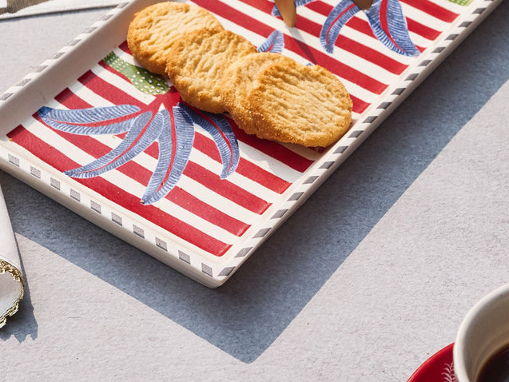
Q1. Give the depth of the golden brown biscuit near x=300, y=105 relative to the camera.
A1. 64.6 cm

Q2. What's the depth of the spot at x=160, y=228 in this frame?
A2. 61.3 cm

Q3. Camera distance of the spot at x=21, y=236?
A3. 63.1 cm

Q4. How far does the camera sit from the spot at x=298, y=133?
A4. 63.5 cm

